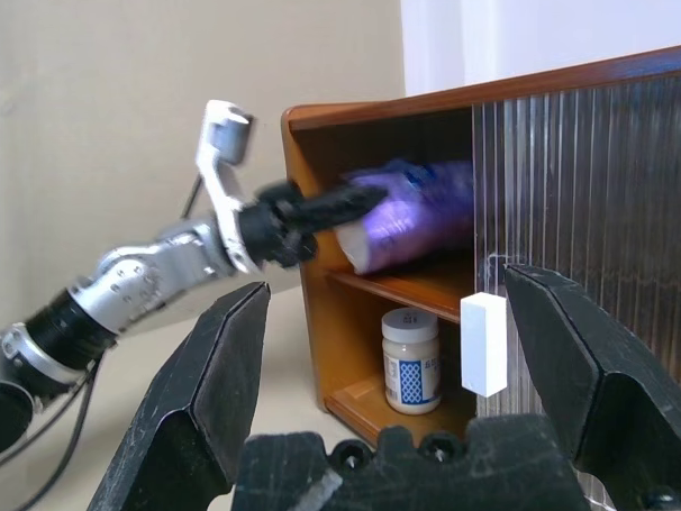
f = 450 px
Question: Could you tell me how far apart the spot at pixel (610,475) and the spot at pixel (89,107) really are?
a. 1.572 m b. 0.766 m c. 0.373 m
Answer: b. 0.766 m

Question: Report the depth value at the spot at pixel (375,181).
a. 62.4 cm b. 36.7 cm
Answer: b. 36.7 cm

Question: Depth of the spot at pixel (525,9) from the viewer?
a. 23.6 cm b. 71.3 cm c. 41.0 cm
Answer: b. 71.3 cm

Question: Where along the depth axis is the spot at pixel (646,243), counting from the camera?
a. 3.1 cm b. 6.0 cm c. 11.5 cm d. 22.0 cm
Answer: d. 22.0 cm

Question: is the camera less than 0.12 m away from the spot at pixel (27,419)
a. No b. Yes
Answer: a. No

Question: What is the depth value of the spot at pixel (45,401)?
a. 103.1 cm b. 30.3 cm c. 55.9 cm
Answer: b. 30.3 cm

